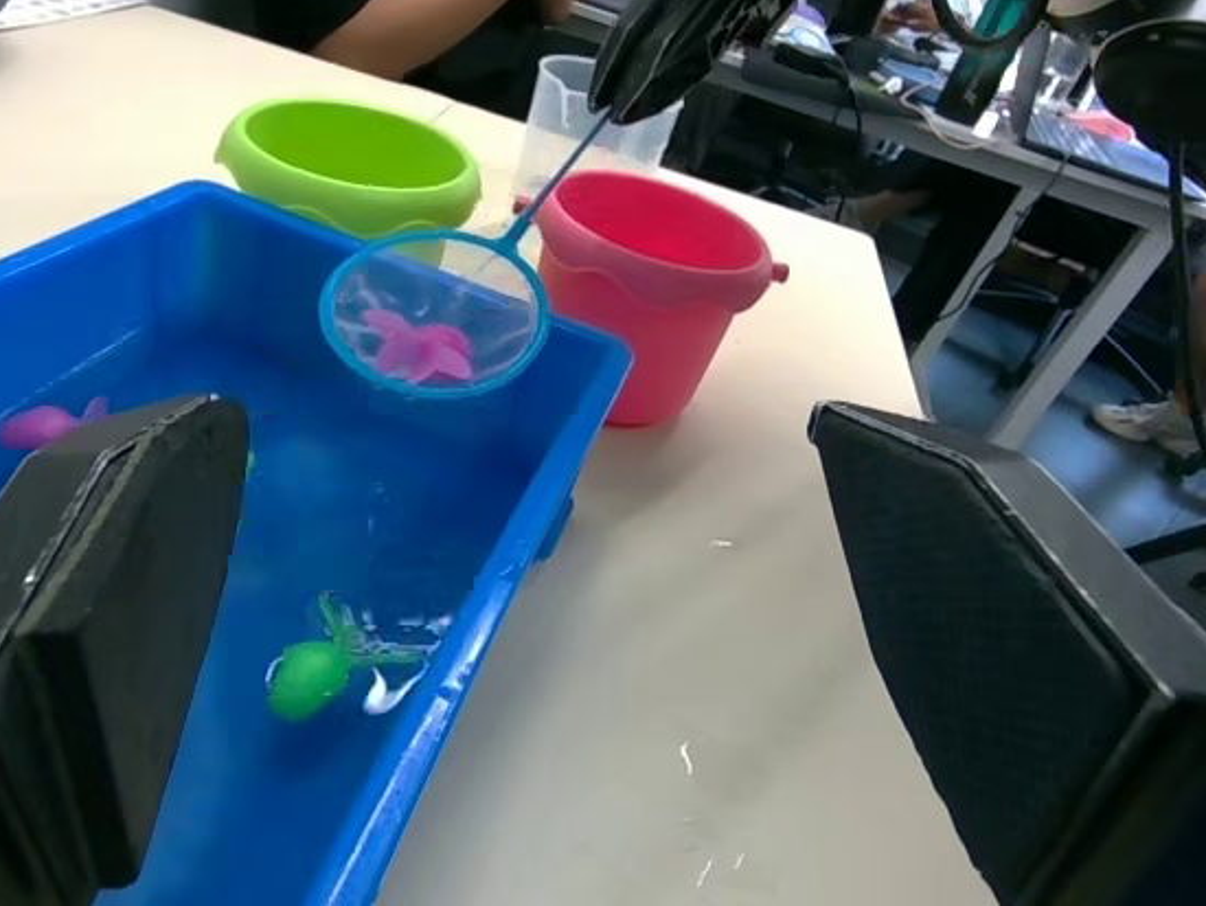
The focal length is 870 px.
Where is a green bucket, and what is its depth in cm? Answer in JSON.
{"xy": [384, 170], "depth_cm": 44.6}
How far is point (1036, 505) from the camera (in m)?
0.067
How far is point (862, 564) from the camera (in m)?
0.086
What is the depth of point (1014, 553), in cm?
6.4
